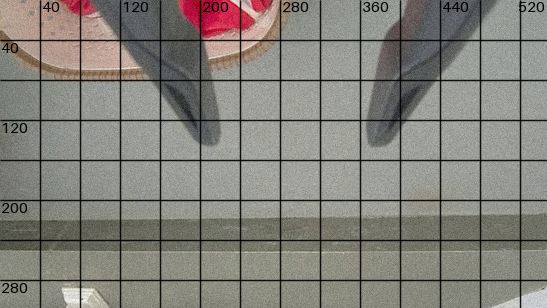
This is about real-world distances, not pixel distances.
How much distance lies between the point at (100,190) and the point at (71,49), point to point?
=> The straight-line distance between the point at (100,190) and the point at (71,49) is 34.6 cm.
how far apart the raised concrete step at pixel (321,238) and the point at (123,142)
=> Measured point to point, the raised concrete step at pixel (321,238) and the point at (123,142) are 35.6 cm apart.
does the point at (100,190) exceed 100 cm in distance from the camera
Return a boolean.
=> false
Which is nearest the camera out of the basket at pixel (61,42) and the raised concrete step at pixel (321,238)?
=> Of the basket at pixel (61,42) and the raised concrete step at pixel (321,238), nearest the camera position is the basket.
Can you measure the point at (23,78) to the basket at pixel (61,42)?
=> The direct distance between the point at (23,78) and the basket at pixel (61,42) works out to 20.5 cm.
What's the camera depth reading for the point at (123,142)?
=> In camera coordinates, the point at (123,142) has a depth of 60.0 cm.
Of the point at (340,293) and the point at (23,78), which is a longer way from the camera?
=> Given the point at (340,293) and the point at (23,78), the farther one from the lens is the point at (340,293).
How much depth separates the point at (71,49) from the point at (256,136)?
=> From the viewpoint, the point at (256,136) is farther than the point at (71,49) by approximately 16.9 cm.
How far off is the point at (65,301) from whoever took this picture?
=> The distance between the lens and the point at (65,301) is 80.2 cm.
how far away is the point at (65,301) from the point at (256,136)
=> The estimated distance from the point at (65,301) to the point at (256,136) is 58.4 cm.
